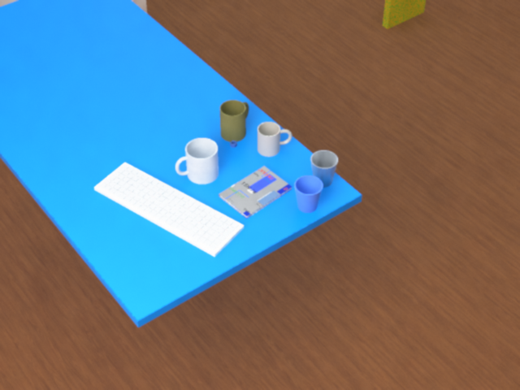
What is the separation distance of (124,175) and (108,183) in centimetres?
5.5

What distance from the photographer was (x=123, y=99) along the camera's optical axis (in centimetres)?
285.3

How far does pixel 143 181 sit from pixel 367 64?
2.100 meters

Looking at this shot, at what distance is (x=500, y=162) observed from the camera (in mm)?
3879

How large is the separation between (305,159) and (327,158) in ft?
0.340

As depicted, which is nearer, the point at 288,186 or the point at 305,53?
the point at 288,186

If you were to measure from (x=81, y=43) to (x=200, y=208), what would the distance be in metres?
0.925

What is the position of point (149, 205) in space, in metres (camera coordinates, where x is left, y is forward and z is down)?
(0.306, 2.491, 0.031)

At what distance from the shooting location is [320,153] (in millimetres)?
2557

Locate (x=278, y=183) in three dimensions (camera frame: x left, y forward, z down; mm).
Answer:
(-52, 2566, -34)

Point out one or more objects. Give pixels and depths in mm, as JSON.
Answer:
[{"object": "mug", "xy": [270, 138], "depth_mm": 2612}, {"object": "cup", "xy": [324, 166], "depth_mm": 2583}]

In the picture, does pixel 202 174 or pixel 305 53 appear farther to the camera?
pixel 305 53

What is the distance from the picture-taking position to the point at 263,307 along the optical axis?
3.312m

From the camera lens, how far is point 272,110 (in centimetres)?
413.0

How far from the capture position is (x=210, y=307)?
3312 mm

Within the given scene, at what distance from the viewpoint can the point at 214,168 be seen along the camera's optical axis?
100.80 inches

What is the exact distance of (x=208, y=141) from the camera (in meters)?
2.575
